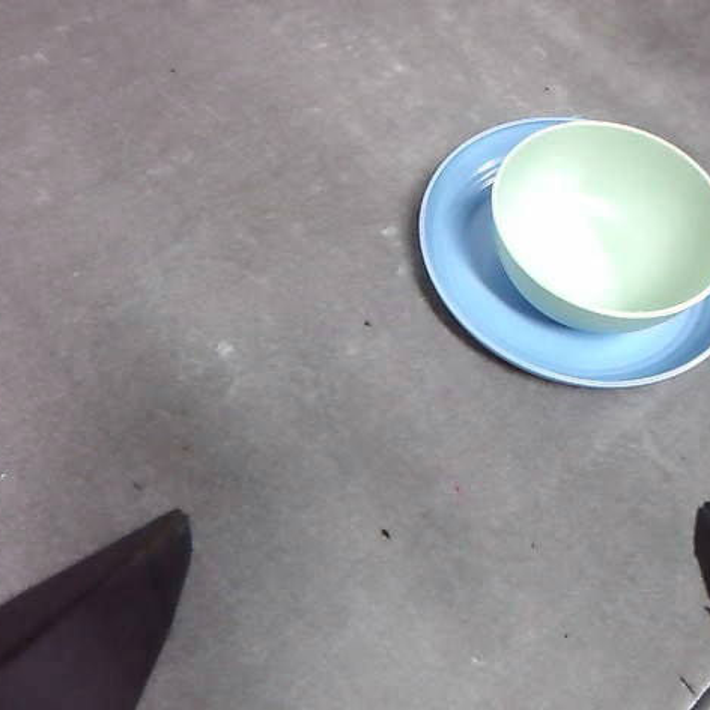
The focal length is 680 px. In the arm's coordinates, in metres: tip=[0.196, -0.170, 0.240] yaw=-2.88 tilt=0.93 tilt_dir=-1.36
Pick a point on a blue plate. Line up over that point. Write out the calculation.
Blue plate: pixel (470, 279)
Going straight down, the gripper lands at: (414, 691)
Error right in the picture ~ 0.028 m
Error up in the picture ~ 0.224 m
Picture right, in the arm's axes = (cos(yaw), sin(yaw)) = (cos(-2.88), sin(-2.88)) = (-0.966, -0.259)
Picture up, in the arm's axes = (-sin(yaw), cos(yaw)) = (0.259, -0.966)
Move = error right * picture right + error up * picture up = 0.028 * (-0.966, -0.259) + 0.224 * (0.259, -0.966) = (0.031, -0.224) m
Goal = tip + move = (0.196, -0.170) + (0.031, -0.224) = (0.227, -0.394) m
Length of the move = sqrt(0.031**2 + (-0.224)**2) = 0.226 m
Lined up already (within 0.02 m)? 0.226 >= 0.02, so no
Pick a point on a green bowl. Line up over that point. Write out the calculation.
Green bowl: pixel (617, 229)
Going straight down, the gripper lands at: (414, 691)
Error right in the picture ~ 0.123 m
Error up in the picture ~ 0.264 m
Picture right, in the arm's axes = (cos(yaw), sin(yaw)) = (cos(-2.88), sin(-2.88)) = (-0.966, -0.259)
Picture up, in the arm's axes = (-sin(yaw), cos(yaw)) = (0.259, -0.966)
Move = error right * picture right + error up * picture up = 0.123 * (-0.966, -0.259) + 0.264 * (0.259, -0.966) = (-0.050, -0.287) m
Goal = tip + move = (0.196, -0.170) + (-0.050, -0.287) = (0.146, -0.457) m
Length of the move = sqrt((-0.050)**2 + (-0.287)**2) = 0.291 m
Lined up already (within 0.02 m)? 0.291 >= 0.02, so no
